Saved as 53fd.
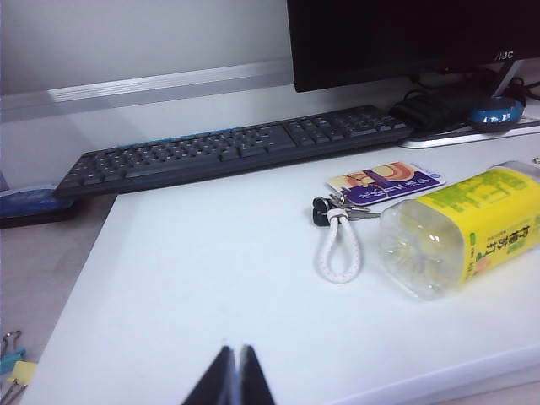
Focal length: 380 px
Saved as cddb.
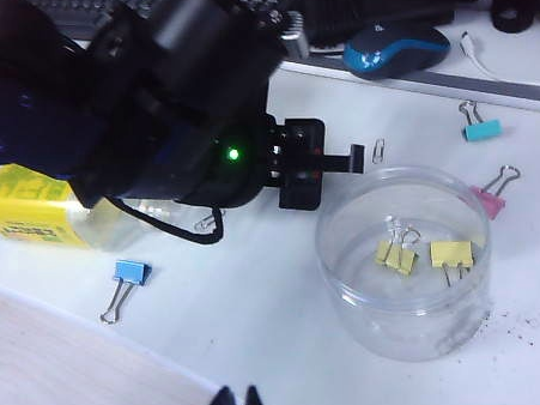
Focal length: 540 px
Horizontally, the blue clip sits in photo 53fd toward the left.
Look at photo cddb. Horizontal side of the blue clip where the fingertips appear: right
